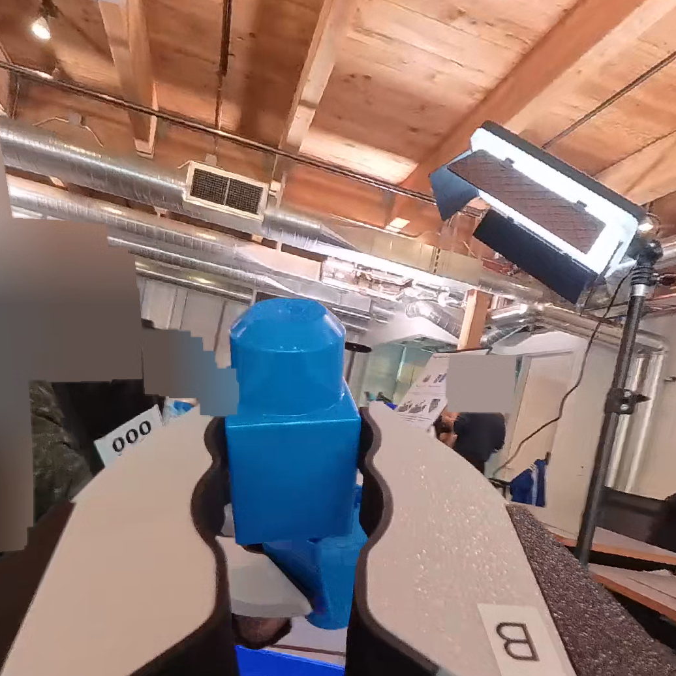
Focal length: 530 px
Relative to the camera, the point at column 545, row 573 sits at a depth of 8 centimetres.
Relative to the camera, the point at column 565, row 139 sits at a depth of 444 centimetres.
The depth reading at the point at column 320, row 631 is 74 centimetres.
